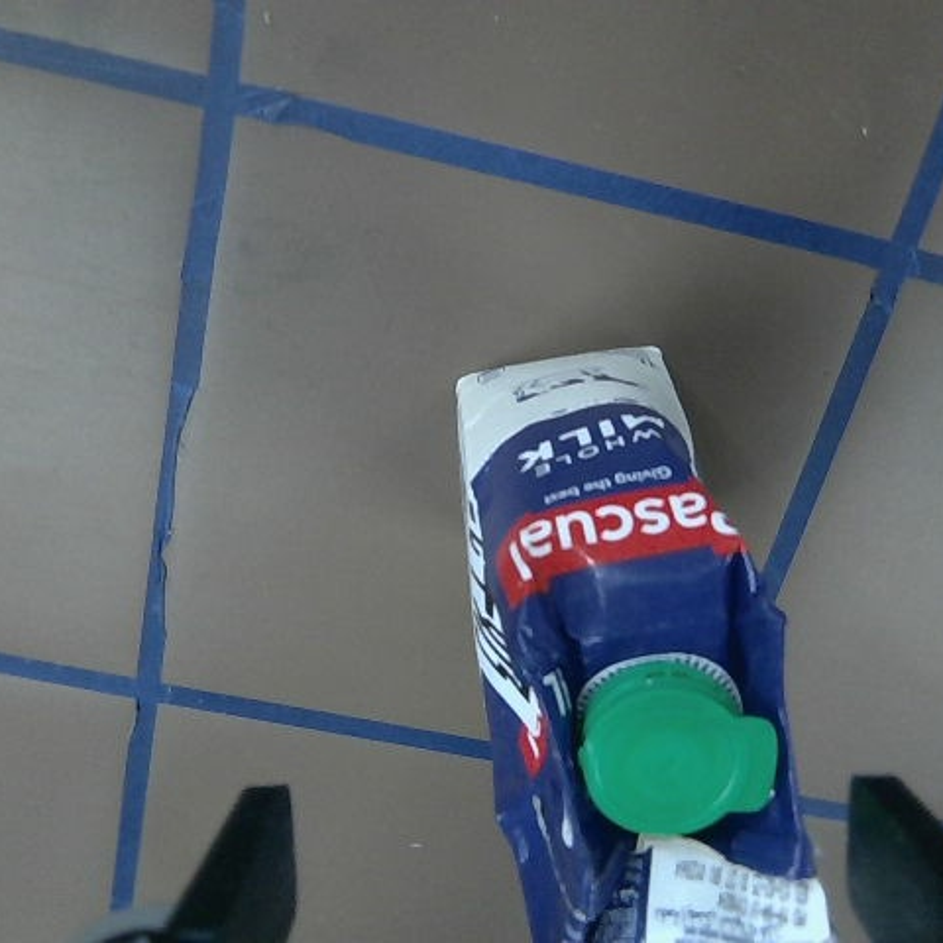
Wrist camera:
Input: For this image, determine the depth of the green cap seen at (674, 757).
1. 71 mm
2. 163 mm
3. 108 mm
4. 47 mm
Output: 2
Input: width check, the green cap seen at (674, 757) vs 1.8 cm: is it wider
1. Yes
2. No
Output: 1
